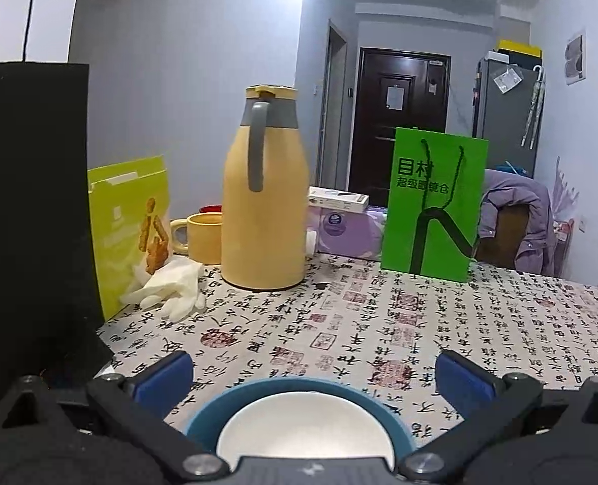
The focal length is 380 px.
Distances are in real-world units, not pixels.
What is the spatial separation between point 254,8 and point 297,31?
1.492 feet

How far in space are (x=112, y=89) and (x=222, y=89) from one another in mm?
1330

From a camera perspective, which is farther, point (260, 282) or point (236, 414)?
point (260, 282)

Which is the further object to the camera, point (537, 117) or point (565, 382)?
point (537, 117)

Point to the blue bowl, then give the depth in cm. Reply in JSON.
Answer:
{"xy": [273, 390], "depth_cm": 27.4}

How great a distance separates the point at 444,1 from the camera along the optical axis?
11.864 feet

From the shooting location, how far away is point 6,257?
0.941 ft

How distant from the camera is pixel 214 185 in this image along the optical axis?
320.9 centimetres

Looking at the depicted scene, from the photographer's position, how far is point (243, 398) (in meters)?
0.26

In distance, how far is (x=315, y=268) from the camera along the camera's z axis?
0.69 meters

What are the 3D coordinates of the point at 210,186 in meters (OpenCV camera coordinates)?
(-0.771, -0.488, 3.224)

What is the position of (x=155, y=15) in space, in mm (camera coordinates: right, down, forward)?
(-1391, -2187, 2986)

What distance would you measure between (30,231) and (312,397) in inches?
12.41

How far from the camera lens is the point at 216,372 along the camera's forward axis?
15.36 inches

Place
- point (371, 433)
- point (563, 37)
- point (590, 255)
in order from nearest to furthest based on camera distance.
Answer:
1. point (371, 433)
2. point (590, 255)
3. point (563, 37)

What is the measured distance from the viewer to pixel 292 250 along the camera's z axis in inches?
23.66

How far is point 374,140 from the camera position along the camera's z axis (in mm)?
4930

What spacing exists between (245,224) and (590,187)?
2035 mm
